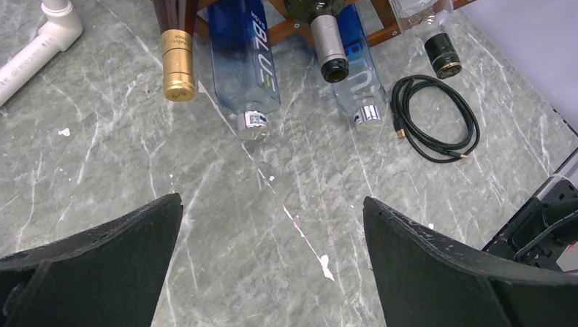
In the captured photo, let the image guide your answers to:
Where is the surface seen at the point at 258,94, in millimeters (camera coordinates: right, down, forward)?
(-35, -77, 355)

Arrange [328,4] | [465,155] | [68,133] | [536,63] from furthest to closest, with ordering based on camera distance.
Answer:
[536,63], [465,155], [68,133], [328,4]

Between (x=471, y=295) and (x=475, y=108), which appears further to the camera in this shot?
(x=475, y=108)

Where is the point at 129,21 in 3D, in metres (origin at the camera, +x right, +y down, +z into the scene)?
(-0.234, -0.209, 0.458)

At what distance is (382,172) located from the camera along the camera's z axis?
47.4cm

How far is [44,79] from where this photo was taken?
392mm

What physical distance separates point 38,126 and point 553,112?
881 millimetres

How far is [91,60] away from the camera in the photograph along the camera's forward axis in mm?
419

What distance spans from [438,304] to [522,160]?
0.620 metres

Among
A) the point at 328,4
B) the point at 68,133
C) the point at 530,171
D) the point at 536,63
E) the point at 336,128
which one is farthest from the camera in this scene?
the point at 536,63

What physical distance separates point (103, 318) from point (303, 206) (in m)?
0.343

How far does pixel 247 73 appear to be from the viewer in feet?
1.160

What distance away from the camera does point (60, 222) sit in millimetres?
338

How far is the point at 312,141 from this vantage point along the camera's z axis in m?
0.462

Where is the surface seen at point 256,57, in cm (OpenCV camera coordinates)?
(-3.8, -12.3, 36.4)

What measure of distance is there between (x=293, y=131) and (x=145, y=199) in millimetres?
219

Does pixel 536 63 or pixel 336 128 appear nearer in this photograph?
pixel 336 128

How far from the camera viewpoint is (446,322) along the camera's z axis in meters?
0.073

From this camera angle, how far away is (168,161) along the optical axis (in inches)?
15.58

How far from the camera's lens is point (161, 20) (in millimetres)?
302

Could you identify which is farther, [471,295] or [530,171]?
[530,171]

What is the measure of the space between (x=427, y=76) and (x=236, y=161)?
383mm

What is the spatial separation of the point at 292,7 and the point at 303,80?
154mm
